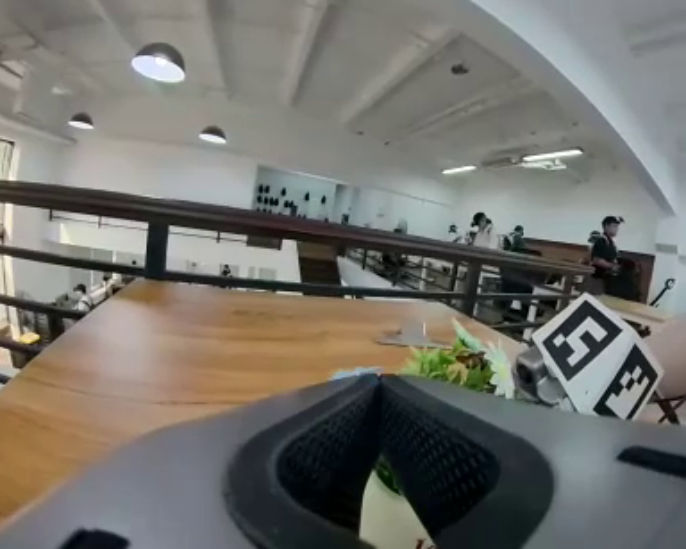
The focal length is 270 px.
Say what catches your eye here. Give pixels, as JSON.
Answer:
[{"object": "pot", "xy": [397, 519]}]

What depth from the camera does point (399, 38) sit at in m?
2.736

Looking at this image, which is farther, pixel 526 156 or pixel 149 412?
pixel 526 156

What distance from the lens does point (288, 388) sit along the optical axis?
37.5 centimetres

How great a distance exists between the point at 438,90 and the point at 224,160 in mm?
4550

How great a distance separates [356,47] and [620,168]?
498.1 centimetres

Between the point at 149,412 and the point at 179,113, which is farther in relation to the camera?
the point at 179,113

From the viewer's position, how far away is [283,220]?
84.2 centimetres

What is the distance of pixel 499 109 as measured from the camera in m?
3.485

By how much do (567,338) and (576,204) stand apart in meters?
5.645

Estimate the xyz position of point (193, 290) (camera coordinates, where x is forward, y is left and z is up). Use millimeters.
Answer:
(686, 395, -48)

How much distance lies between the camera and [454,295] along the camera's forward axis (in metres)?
1.176

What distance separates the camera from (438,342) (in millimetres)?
586

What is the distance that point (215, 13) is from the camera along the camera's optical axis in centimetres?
260.9

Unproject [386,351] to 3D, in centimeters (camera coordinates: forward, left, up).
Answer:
(52.3, -8.4, -15.3)

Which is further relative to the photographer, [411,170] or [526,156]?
[411,170]

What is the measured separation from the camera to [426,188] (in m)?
5.676

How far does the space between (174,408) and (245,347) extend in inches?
7.19
